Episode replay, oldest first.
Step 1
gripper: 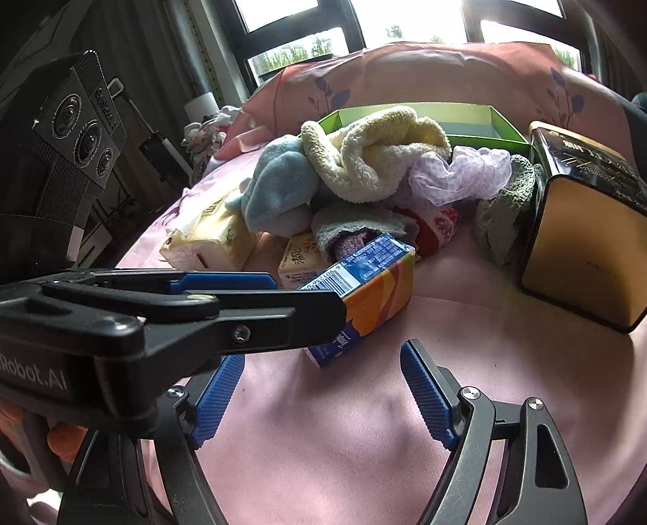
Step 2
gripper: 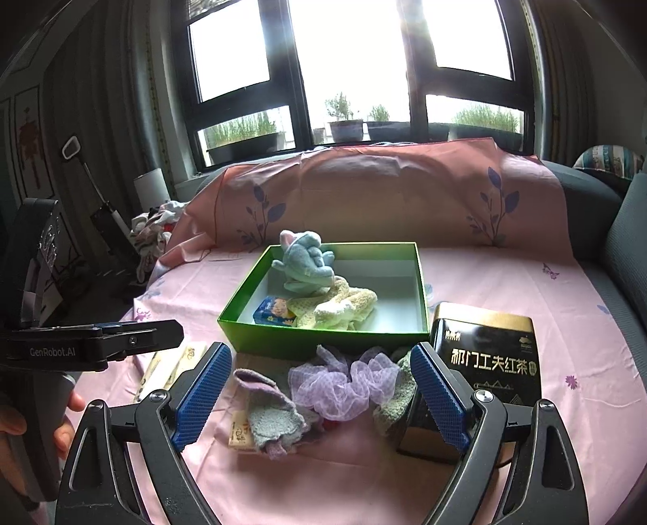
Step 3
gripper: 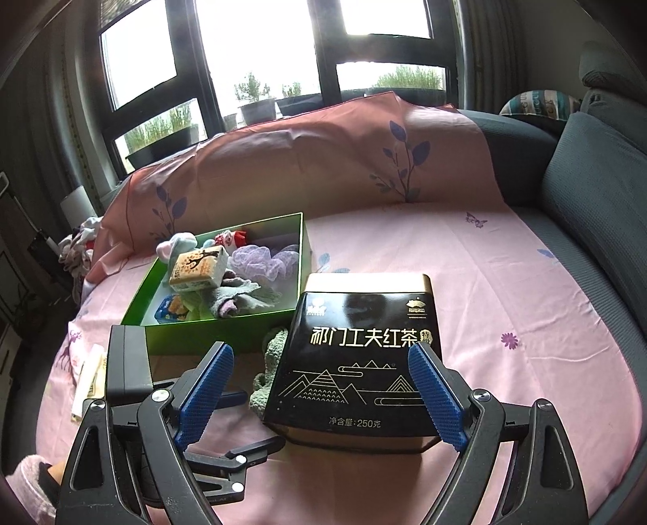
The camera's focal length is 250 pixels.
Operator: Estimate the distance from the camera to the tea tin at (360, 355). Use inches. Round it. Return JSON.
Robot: {"result_in": 7}
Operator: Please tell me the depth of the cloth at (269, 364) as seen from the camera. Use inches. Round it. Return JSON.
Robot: {"result_in": 8}
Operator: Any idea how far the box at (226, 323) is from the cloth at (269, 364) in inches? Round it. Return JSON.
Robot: {"result_in": 3}
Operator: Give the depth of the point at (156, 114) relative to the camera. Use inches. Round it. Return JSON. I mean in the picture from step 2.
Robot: {"result_in": 37}
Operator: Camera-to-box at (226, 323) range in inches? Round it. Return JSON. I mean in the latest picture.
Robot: {"result_in": 10}
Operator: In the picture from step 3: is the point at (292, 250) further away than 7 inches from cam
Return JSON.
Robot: {"result": true}
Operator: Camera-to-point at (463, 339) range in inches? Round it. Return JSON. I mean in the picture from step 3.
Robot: {"result_in": 10}
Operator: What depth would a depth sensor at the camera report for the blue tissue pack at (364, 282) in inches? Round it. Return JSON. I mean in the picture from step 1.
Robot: {"result_in": 5}
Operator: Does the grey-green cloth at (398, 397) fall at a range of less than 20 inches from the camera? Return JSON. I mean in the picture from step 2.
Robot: {"result": true}
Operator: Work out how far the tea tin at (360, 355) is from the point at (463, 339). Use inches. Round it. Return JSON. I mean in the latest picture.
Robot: {"result_in": 7}
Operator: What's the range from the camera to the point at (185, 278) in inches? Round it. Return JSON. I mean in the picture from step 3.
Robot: {"result_in": 11}
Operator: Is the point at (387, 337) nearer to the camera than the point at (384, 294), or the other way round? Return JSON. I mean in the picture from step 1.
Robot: {"result": "point at (384, 294)"}
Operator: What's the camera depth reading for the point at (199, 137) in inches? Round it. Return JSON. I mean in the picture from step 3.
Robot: {"result_in": 40}
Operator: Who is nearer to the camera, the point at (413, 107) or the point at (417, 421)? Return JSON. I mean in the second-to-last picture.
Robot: {"result": "point at (417, 421)"}
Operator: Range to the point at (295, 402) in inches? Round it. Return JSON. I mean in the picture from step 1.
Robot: {"result_in": 5}
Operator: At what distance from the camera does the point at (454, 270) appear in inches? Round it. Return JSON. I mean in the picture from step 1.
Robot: {"result_in": 6}
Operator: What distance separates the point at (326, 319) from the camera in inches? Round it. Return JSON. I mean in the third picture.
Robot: {"result_in": 8}
